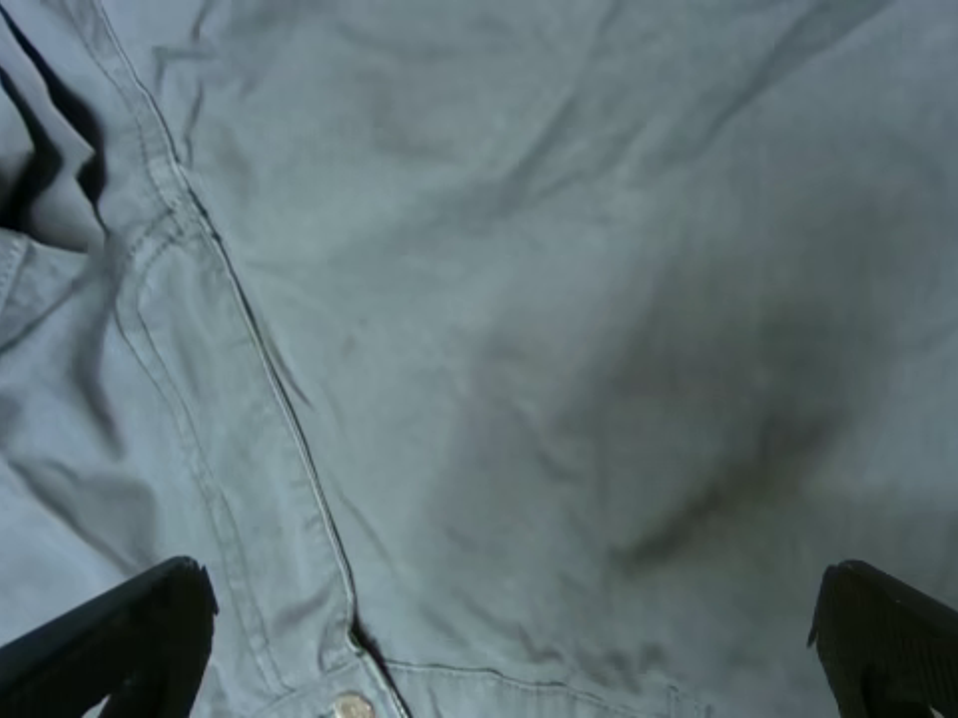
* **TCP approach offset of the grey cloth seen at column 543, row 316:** 125 millimetres.
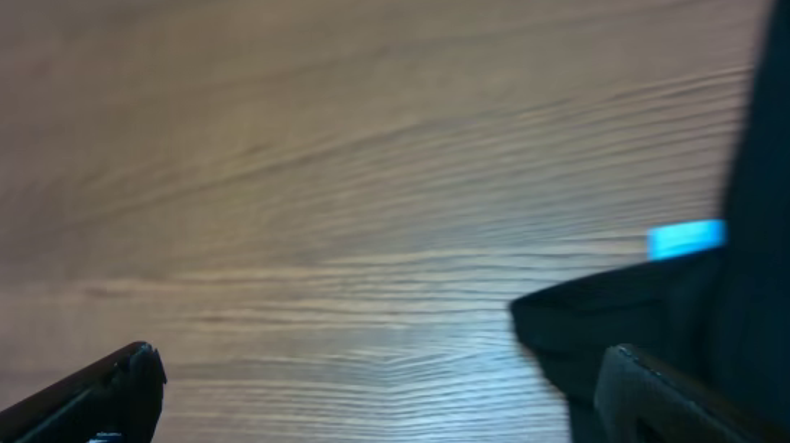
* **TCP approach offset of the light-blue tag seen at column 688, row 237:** 185 millimetres.
